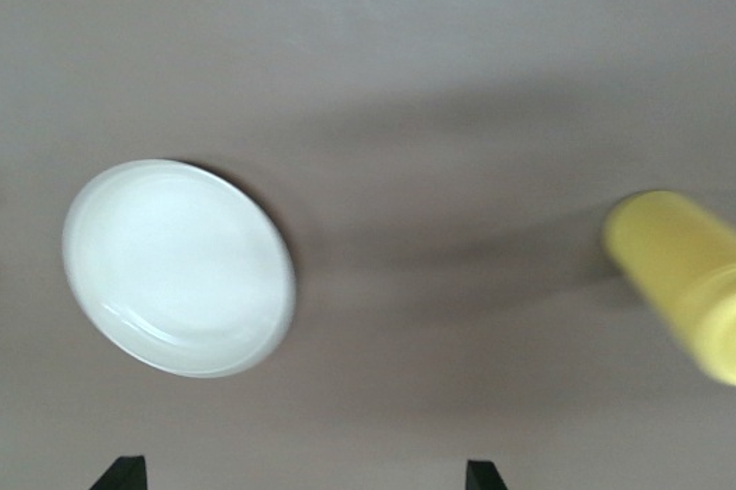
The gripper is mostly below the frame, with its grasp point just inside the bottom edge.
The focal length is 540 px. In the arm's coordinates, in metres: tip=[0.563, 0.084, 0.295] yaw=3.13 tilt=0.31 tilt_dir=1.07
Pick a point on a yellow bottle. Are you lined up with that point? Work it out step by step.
Yellow bottle: pixel (714, 285)
Going straight down, the gripper lands at: (384, 209)
Error right in the picture ≈ 0.182 m
Error up in the picture ≈ 0.005 m, after correcting for the viewing angle (in raw pixels, the point is below the landing spot)
Picture right, in the arm's axes = (cos(yaw), sin(yaw)) = (cos(3.13), sin(3.13)) = (-1.000, 0.012)
Picture up, in the arm's axes = (-sin(yaw), cos(yaw)) = (-0.012, -1.000)
Move = error right * picture right + error up * picture up = 0.182 * (-1.000, 0.012) + 0.005 * (-0.012, -1.000) = (-0.182, -0.003) m
Goal = tip + move = (0.563, 0.084) + (-0.182, -0.003) = (0.381, 0.081) m
Distance to move = sqrt((-0.182)^2 + (-0.003)^2) = 0.182 m
Lined up (within 0.02 m)? 0.182 >= 0.02, so no
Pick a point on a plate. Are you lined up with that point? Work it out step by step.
Plate: pixel (180, 271)
Going straight down, the gripper lands at: (384, 209)
Error right in the picture ≈ -0.179 m
Error up in the picture ≈ -0.061 m
Picture right, in the arm's axes = (cos(yaw), sin(yaw)) = (cos(3.13), sin(3.13)) = (-1.000, 0.012)
Picture up, in the arm's axes = (-sin(yaw), cos(yaw)) = (-0.012, -1.000)
Move = error right * picture right + error up * picture up = -0.179 * (-1.000, 0.012) + (-0.061) * (-0.012, -1.000) = (0.180, 0.059) m
Goal = tip + move = (0.563, 0.084) + (0.180, 0.059) = (0.743, 0.143) m
Distance to move = sqrt(0.180^2 + 0.059^2) = 0.189 m
Lined up (within 0.02 m)? 0.189 >= 0.02, so no
